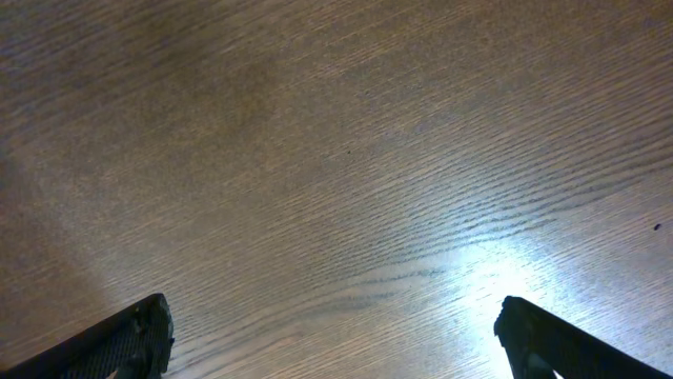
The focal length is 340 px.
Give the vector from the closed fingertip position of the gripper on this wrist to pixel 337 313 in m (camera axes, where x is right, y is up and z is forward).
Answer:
(0.002, -0.043, 0.119)

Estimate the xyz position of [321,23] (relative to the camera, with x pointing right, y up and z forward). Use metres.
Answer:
(-0.006, 0.087, 0.180)

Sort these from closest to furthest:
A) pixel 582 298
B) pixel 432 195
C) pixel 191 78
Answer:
pixel 191 78 < pixel 432 195 < pixel 582 298

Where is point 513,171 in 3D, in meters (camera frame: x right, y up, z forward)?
(0.107, 0.010, 0.202)

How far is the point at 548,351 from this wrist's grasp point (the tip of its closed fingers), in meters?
0.052

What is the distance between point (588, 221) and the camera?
0.212 metres

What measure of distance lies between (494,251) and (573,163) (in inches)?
2.76

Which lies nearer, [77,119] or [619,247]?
[77,119]

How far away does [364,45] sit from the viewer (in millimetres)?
183

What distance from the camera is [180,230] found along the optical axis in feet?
0.646

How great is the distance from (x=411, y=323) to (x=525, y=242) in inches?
3.45

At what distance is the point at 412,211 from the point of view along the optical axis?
0.667ft

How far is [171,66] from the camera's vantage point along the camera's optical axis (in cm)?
17.9

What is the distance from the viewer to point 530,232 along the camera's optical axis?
0.211m

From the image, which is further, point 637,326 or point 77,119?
point 637,326

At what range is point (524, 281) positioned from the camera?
21.7 centimetres

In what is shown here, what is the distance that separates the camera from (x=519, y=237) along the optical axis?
0.211 m

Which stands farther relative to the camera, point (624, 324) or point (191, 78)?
point (624, 324)

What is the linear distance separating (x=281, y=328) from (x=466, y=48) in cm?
19.8

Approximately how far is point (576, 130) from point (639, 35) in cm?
6.0

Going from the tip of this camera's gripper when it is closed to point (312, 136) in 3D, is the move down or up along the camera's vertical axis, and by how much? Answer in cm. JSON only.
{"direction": "up", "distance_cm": 6.4}

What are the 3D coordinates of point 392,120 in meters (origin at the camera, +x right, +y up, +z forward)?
(0.033, 0.038, 0.192)

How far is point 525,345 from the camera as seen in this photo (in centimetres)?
8.2

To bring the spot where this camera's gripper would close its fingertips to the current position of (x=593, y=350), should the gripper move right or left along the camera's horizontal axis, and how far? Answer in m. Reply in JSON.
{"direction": "right", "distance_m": 0.049}

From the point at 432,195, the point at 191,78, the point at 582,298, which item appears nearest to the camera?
the point at 191,78

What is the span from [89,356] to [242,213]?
5.27 inches

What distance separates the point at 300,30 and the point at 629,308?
0.275 metres
